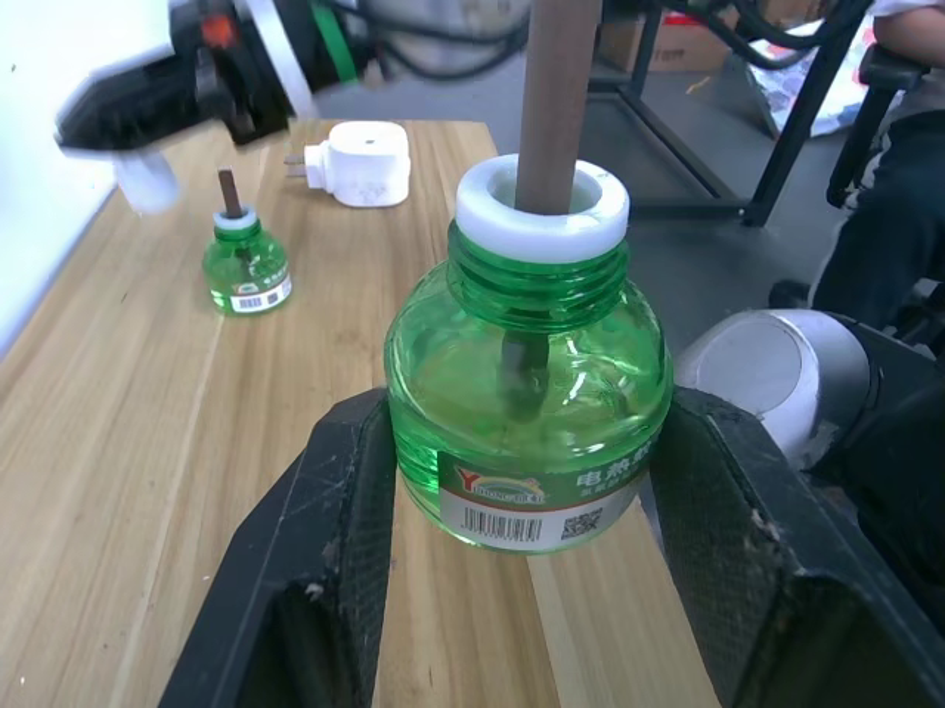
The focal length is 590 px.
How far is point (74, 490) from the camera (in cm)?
22.5
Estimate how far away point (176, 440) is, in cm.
24.4
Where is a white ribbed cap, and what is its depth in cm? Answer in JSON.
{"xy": [582, 235], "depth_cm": 6.7}
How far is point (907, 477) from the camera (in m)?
0.25
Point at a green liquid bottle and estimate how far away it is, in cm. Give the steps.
Location: (247, 279)
Opposite edges: (237, 218), (253, 312)
Size in pixels = √((253 − 237)² + (312 − 218)²) = 95 px
True size ≈ 4.8 cm
Depth = focal length × true size / size in pixels = 590 × 4.8 / 95 = 29.8 cm
